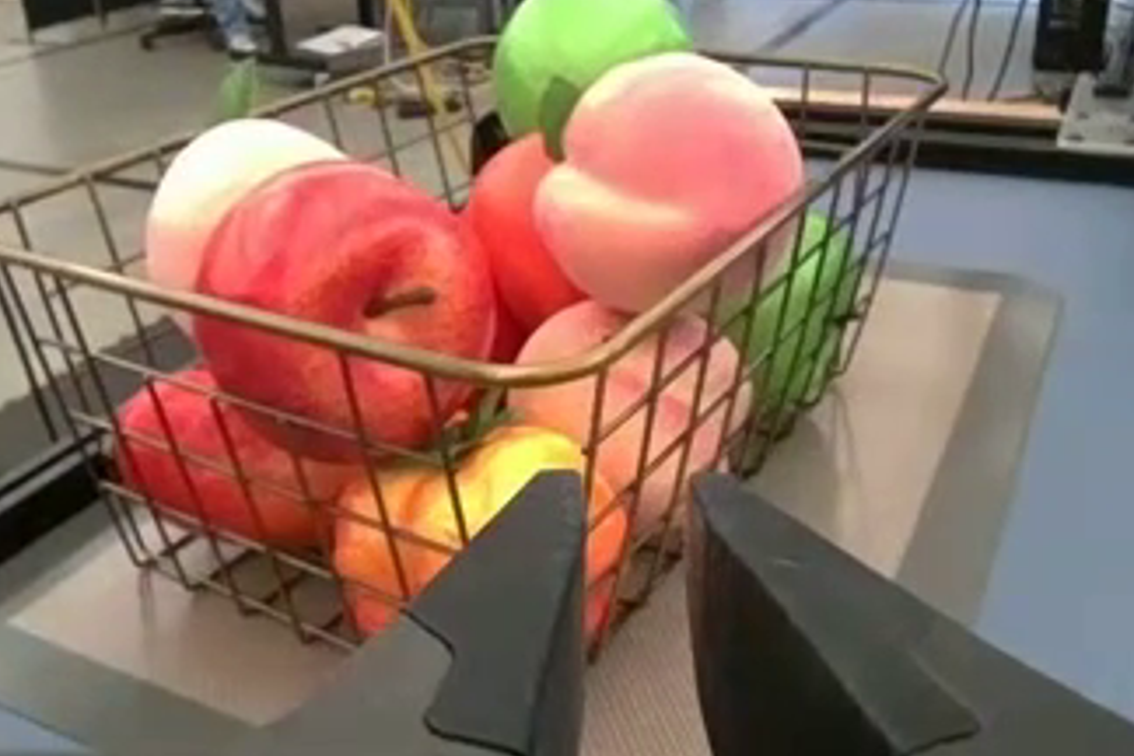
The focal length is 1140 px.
the peach seen at (684,159) to the red apple seen at (537,288) straight line (mm) = 74
the peach seen at (684,159) aperture needed (mm) = 75
the red apple seen at (537,288) distance to camera (mm) = 364
